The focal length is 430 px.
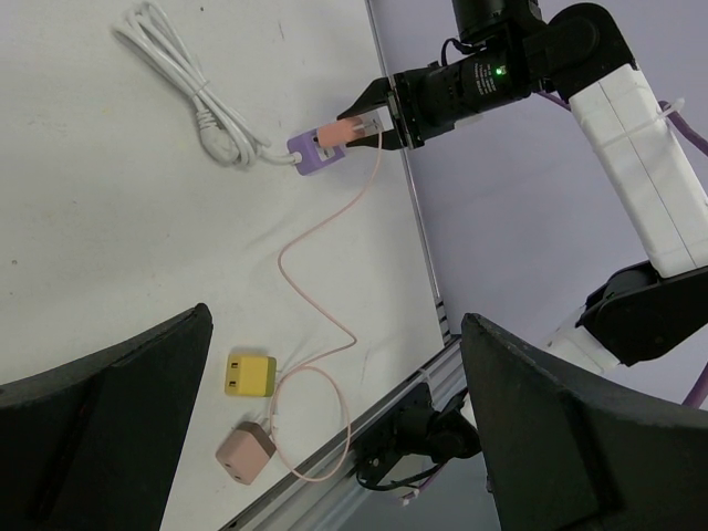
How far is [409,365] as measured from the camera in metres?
0.711

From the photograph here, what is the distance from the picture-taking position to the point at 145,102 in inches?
16.16

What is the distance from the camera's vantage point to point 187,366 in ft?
0.422

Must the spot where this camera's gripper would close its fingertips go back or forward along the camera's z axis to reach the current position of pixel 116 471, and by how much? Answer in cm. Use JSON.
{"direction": "back", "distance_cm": 5.8}

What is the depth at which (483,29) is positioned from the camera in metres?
0.394

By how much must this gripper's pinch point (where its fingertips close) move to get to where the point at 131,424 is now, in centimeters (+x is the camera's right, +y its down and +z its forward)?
(-4.4, 1.7, -5.3)

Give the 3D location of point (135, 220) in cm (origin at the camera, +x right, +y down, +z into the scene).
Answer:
(-19.5, -4.3, 38.8)

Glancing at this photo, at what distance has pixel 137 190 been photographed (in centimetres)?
39.3

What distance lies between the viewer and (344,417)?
1.870 ft

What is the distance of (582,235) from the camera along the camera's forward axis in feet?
2.318

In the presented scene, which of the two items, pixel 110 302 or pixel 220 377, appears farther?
pixel 220 377

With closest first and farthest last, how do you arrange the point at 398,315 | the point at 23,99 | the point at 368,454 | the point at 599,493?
the point at 599,493 → the point at 23,99 → the point at 368,454 → the point at 398,315

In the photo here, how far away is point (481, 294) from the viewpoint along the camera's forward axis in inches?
32.76

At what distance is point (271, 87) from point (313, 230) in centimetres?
18.8

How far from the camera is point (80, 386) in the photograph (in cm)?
8.1

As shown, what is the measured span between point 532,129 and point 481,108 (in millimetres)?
342

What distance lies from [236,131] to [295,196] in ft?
0.430

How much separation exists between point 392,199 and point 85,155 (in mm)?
476

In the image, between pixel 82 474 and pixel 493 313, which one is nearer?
pixel 82 474

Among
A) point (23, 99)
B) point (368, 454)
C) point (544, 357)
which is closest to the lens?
point (544, 357)

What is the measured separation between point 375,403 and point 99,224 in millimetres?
431

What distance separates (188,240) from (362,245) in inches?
11.28

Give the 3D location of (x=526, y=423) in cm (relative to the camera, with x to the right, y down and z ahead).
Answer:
(3.8, 3.4, 9.3)

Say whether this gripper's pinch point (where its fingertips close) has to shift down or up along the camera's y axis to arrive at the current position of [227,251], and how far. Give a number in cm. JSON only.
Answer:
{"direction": "up", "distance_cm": 3.5}

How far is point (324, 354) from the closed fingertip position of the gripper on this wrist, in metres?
0.418

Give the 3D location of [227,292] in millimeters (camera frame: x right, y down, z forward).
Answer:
(-131, 25, 454)

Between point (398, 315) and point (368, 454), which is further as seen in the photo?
point (398, 315)
